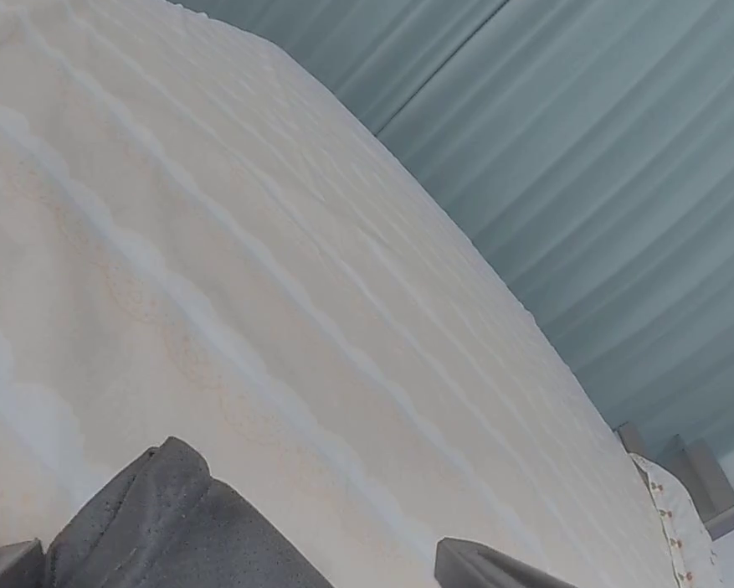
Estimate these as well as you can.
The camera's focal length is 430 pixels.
1. From the camera's point of view, is point (207, 39) or point (501, 208) farther away?
Point (501, 208).
2. From the camera's point of view, is point (409, 295) or point (106, 70) farther away?
Point (409, 295).
3. From the camera's point of view, is point (177, 79) or point (323, 566) farther away?
Point (177, 79).
4. Any idea how far point (501, 208) is from point (177, 79)?
1.15 m.
5. In three-dimensional space, how far apart are point (409, 295) and point (323, 566)?
0.27 m.
6. Could you estimate how far point (73, 30) is from the camera?
0.24 m.
7. how far is it point (73, 30) to point (207, 39)
0.34 m.
